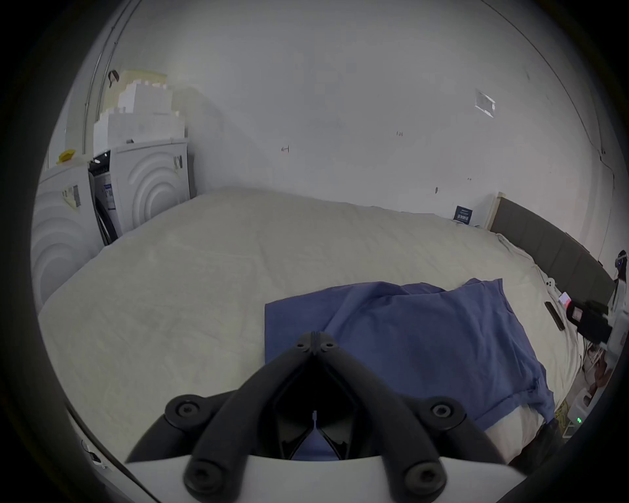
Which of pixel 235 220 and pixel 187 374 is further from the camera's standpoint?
pixel 235 220

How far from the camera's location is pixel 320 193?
1.06m

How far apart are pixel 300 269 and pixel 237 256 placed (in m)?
0.15

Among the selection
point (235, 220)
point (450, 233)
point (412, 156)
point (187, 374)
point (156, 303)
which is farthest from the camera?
point (412, 156)

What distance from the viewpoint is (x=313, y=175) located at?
3.310ft

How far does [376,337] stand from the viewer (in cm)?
25.0

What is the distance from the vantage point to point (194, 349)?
20.3cm

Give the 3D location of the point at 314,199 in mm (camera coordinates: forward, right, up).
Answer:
(958, -1, 278)

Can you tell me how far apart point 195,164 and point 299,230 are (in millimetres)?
968

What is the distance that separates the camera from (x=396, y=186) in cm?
101.6

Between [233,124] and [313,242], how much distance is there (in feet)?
3.05

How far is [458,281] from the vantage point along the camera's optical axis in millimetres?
421

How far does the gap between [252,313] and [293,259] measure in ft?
0.57

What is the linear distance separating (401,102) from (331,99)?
1.323 feet

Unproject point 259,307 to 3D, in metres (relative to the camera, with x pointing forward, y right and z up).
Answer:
(0.293, -0.093, -0.092)

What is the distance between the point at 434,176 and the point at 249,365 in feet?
4.28

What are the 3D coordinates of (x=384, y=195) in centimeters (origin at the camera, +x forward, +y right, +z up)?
(104.9, 42.1, 34.3)

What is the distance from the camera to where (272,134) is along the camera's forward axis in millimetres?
894

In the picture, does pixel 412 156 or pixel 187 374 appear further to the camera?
pixel 412 156

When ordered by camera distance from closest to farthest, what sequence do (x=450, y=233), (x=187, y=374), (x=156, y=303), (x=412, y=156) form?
(x=187, y=374)
(x=156, y=303)
(x=450, y=233)
(x=412, y=156)

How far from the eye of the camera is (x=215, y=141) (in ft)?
2.95

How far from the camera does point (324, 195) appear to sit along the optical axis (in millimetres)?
1065

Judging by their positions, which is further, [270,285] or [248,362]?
[270,285]
